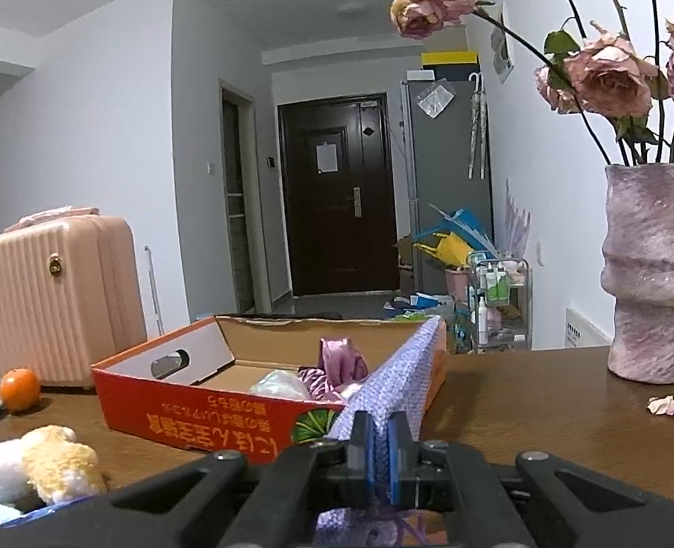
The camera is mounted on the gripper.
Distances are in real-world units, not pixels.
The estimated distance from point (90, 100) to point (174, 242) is 128 centimeters.
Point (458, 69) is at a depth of 287 centimeters.
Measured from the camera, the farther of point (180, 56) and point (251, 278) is point (251, 278).
